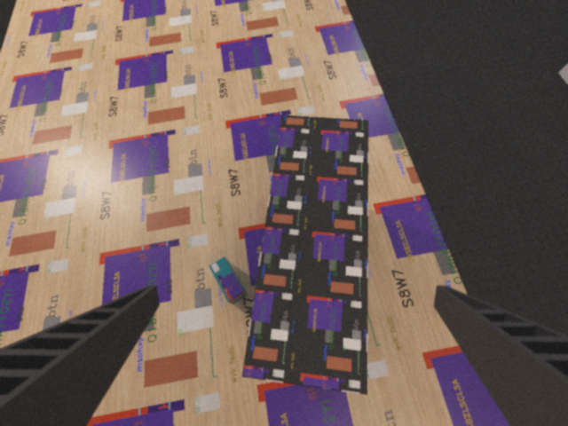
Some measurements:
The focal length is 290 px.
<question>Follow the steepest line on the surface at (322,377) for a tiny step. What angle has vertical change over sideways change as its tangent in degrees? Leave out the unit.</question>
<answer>0</answer>
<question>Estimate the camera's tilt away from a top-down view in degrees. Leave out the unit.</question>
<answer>23</answer>
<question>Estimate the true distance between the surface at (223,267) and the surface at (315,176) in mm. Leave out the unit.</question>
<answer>183</answer>
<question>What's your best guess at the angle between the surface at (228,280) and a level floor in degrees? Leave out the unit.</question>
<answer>0</answer>
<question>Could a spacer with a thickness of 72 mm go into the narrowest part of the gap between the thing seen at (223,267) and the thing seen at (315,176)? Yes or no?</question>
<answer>no</answer>
